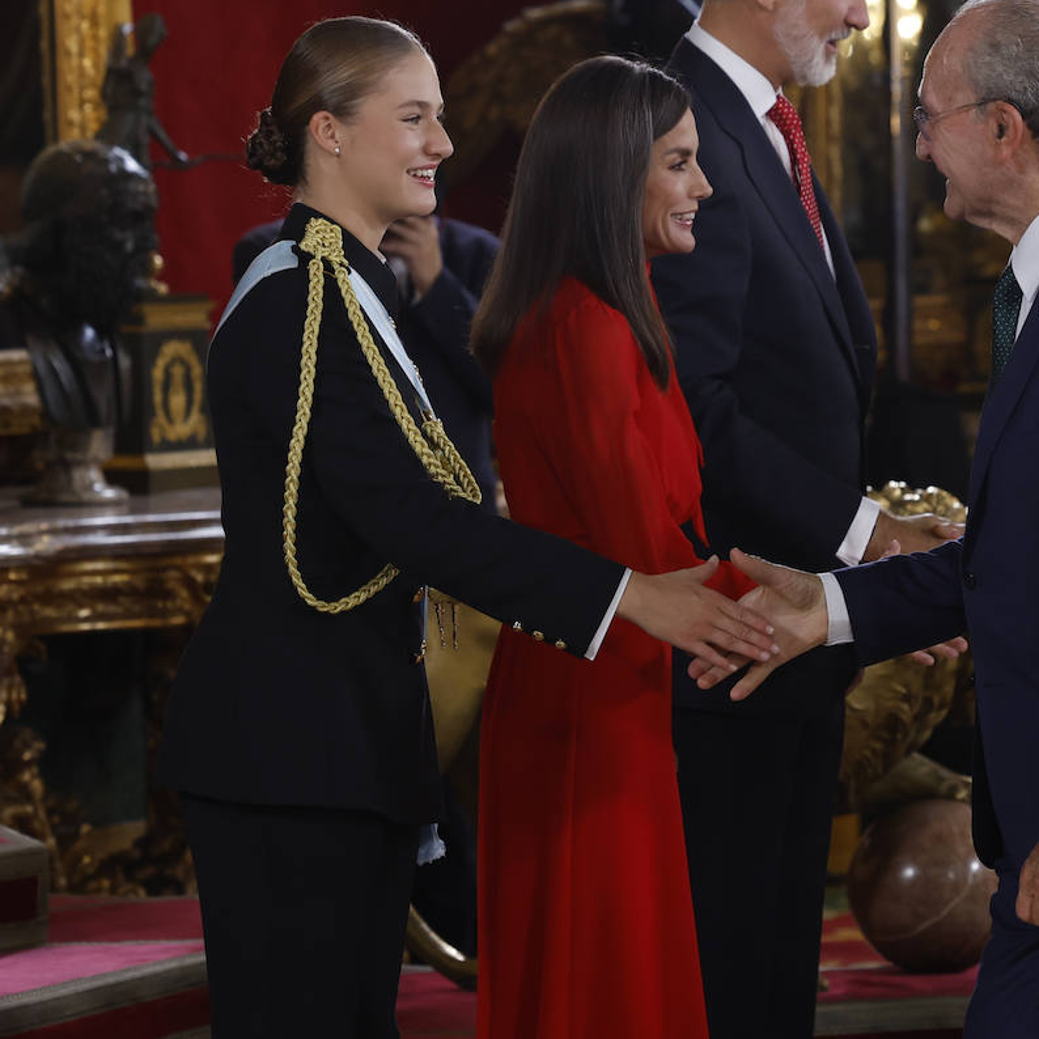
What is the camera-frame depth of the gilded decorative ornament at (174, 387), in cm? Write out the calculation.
Edge pixels: (171, 338), (179, 444)
True span across the view: about 26.0 cm
Span in the image = sqrt((179 - 171)^2 + (444 - 338)^2) = 106 px
Focal length: about 4200 px
Depth = focal length * true span / span in the image = 4200 * 26.0 / 106 = 1030.2 cm
